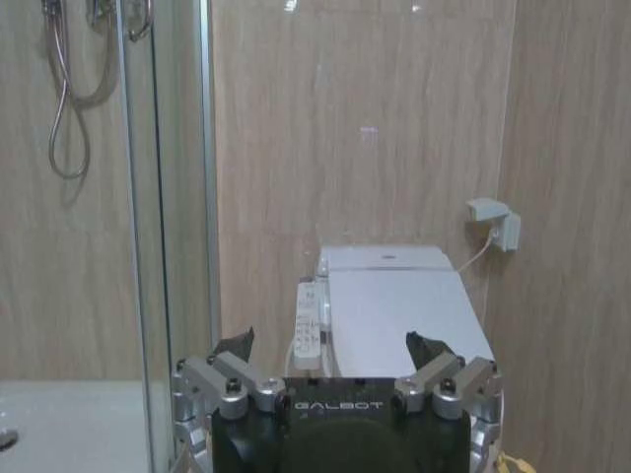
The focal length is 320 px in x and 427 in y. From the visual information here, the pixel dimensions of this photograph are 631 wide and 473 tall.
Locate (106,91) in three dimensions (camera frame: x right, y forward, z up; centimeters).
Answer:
(-74.5, 111.1, 39.4)

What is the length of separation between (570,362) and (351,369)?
2.191ft

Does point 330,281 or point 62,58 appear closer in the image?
point 330,281

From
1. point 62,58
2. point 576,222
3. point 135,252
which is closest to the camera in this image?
point 135,252

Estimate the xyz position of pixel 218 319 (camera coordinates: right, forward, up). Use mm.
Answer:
(-390, 1231, -229)

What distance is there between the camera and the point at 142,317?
2.505ft

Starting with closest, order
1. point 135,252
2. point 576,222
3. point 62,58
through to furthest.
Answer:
point 135,252
point 576,222
point 62,58

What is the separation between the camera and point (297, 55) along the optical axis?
1117 mm

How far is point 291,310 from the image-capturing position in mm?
1240

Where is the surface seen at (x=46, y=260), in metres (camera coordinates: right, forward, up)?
(-0.998, 1.159, -0.055)

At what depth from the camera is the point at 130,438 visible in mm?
1038

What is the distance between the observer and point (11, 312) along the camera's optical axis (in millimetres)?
1170

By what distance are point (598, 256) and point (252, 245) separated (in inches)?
41.23

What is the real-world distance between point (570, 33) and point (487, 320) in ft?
2.591

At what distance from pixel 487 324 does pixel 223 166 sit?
1141mm

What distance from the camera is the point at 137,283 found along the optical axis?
30.07 inches

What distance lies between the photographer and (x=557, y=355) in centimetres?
93.6

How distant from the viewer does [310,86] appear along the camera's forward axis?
3.723ft

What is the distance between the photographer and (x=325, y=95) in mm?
1142

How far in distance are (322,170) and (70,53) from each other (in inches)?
36.19

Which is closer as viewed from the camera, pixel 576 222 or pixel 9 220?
pixel 576 222

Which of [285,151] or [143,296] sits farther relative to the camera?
[285,151]

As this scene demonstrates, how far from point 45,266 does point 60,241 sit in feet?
0.296
